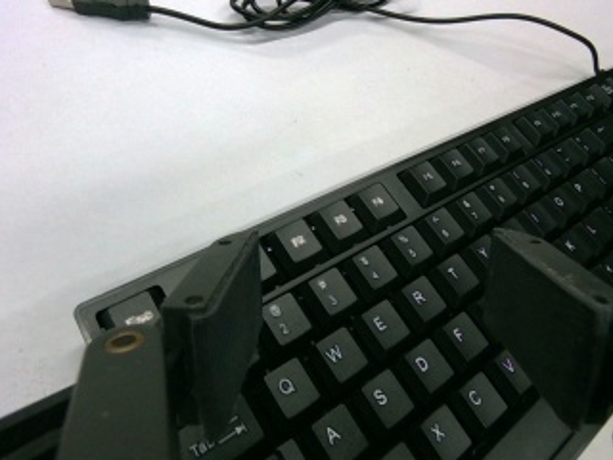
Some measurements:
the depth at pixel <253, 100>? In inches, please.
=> Around 8.3 in.
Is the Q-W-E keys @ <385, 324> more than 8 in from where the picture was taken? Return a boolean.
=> false
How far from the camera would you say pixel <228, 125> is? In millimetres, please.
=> It's about 200 mm away.
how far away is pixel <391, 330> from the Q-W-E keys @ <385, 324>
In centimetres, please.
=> ~0.3 cm
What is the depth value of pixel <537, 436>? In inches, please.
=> Roughly 5.2 in from the viewpoint.
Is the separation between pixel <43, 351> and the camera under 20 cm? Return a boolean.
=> true
